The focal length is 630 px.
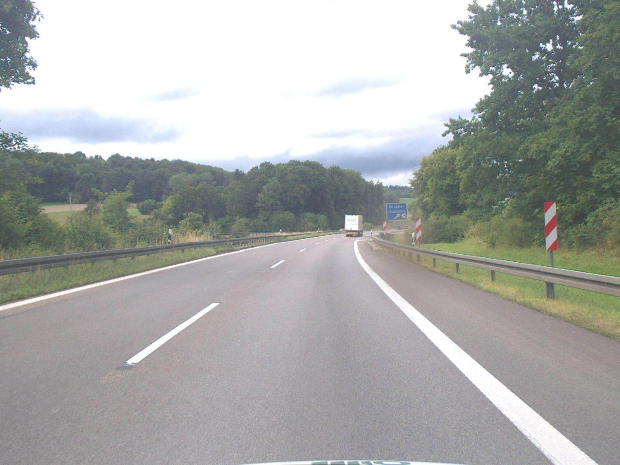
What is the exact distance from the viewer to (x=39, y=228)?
2896cm

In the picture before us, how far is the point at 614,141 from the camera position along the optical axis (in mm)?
25317

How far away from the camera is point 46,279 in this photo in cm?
1516

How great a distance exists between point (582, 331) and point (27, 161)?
19390 mm

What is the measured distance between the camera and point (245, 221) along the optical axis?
2683 inches

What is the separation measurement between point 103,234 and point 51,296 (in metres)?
17.0

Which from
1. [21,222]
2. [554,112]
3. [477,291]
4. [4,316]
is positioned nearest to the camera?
[4,316]

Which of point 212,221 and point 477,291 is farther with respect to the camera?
point 212,221

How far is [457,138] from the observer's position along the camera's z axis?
33.2m

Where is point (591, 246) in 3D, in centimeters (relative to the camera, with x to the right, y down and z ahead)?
(1119, 53, 2461)

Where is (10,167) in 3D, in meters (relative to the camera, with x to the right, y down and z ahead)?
(-10.08, -2.10, 21.36)

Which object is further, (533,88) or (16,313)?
(533,88)

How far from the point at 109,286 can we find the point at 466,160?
800 inches

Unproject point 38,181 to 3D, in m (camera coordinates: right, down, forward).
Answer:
(-9.72, -1.76, 22.68)

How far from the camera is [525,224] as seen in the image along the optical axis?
35684 millimetres

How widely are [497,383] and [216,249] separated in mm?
33339

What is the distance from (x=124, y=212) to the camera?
44514mm

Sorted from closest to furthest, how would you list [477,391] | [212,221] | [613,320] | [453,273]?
[477,391]
[613,320]
[453,273]
[212,221]

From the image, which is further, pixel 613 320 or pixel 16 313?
pixel 16 313

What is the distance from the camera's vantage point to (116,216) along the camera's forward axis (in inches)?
1696

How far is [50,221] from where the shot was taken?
2938 cm

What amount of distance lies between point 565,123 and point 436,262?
784 cm

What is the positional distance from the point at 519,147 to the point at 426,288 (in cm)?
1490
